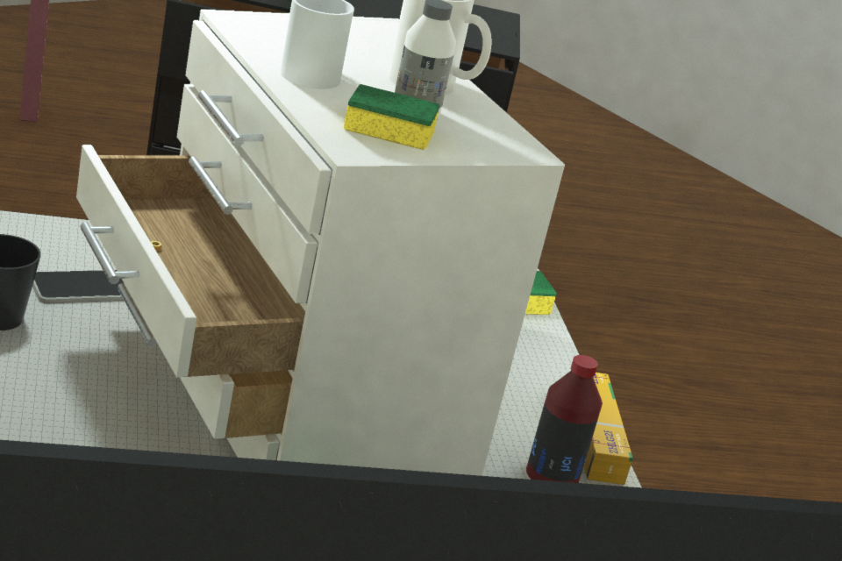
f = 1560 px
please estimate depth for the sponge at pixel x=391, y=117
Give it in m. 1.61 m
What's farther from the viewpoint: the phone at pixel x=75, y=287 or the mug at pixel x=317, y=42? the phone
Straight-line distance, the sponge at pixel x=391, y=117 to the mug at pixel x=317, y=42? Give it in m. 0.15 m
